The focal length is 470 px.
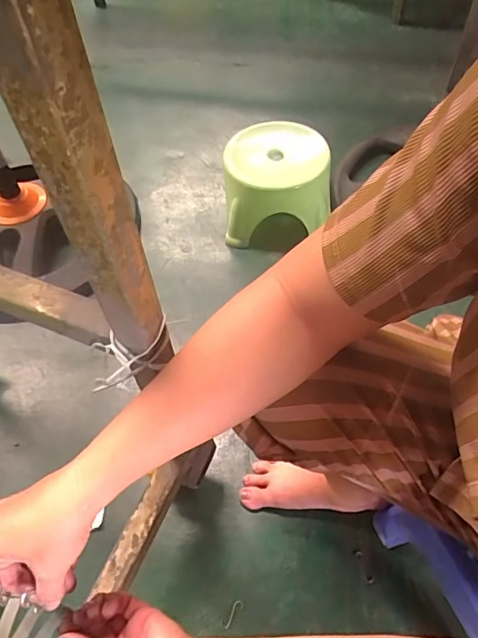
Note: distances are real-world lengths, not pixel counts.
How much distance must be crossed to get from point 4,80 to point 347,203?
0.204 meters

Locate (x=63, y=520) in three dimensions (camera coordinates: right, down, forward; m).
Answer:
(-0.118, 0.135, 0.315)

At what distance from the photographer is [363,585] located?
0.646 metres

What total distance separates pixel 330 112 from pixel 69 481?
1.206 meters

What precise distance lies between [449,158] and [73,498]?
0.307 meters

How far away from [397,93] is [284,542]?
3.866ft

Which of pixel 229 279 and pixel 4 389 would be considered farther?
pixel 229 279

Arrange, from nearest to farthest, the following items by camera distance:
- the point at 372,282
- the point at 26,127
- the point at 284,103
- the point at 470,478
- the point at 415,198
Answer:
1. the point at 26,127
2. the point at 415,198
3. the point at 372,282
4. the point at 470,478
5. the point at 284,103

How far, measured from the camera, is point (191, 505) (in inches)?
27.55

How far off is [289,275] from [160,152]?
98.9 centimetres

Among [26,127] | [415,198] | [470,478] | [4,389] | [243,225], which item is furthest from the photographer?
[243,225]

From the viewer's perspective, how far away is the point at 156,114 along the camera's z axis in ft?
4.354

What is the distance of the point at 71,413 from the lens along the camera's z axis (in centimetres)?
78.7

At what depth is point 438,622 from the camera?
611mm

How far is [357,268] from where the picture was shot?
0.954 ft

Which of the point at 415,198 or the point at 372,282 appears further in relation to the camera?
the point at 372,282

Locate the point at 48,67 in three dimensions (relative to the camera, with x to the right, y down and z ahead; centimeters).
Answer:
(-7.4, -9.8, 18.3)

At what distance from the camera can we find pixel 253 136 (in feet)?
3.045

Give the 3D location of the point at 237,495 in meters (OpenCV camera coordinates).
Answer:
(-0.002, 0.268, 0.712)

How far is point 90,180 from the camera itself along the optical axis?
23.0cm

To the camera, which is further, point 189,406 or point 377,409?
point 377,409

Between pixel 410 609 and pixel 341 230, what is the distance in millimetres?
573

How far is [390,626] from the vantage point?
617 millimetres
